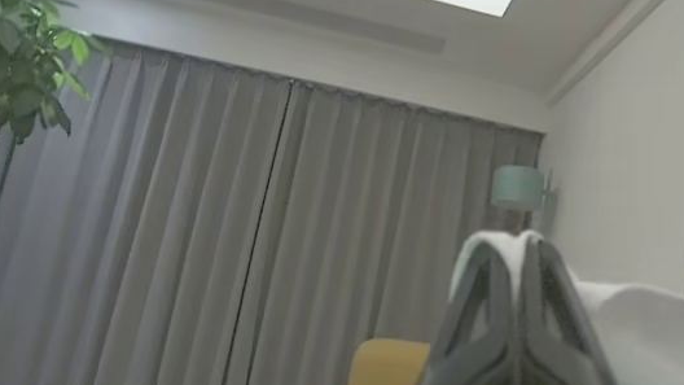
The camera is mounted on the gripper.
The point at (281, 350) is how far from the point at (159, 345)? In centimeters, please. 60.9 centimeters
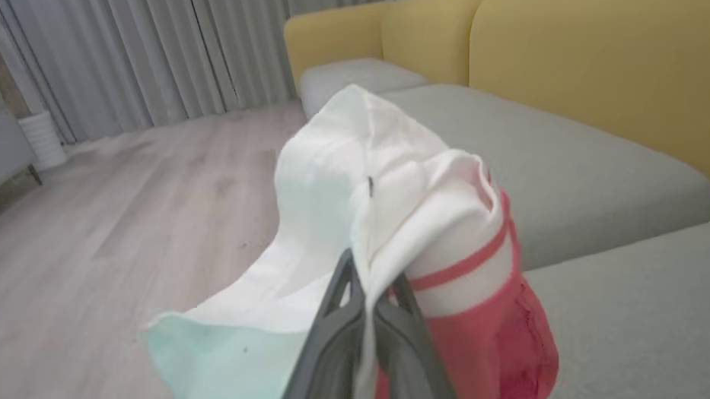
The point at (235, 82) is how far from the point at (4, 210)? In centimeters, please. 189.8 centimeters
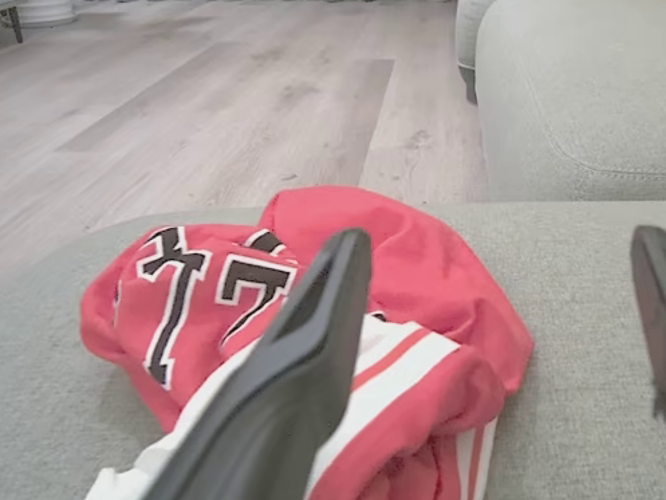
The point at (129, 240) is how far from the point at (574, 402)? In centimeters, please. 31.8 centimeters
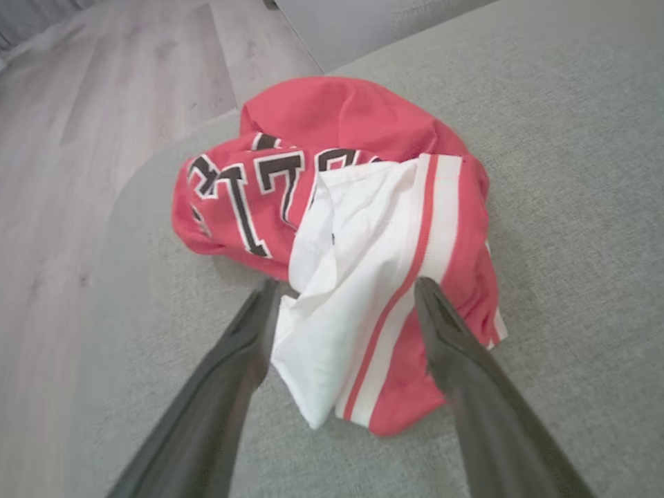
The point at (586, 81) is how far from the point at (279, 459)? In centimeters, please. 29.8 centimeters
